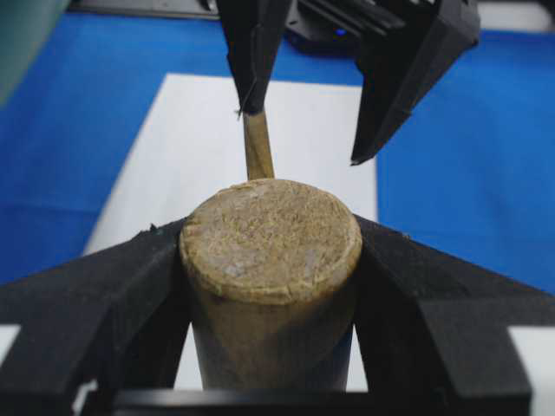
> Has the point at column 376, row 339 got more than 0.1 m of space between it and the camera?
Yes
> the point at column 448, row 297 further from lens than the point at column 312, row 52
No
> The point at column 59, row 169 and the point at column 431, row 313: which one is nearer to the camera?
The point at column 431, row 313
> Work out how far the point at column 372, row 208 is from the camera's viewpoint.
0.473 m
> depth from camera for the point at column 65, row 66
0.640 m
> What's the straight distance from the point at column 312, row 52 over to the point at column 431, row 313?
0.597 m
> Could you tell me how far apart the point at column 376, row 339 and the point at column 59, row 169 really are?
0.451 m
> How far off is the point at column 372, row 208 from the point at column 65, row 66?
0.401 m
